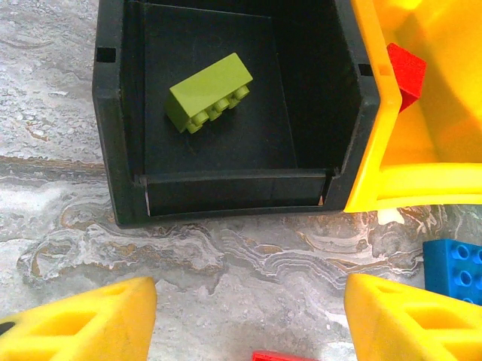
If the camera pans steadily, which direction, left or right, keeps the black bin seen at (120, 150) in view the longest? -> Left.
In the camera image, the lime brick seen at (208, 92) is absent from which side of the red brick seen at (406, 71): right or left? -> Right.
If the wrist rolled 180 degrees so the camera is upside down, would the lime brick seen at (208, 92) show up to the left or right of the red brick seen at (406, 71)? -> Right.
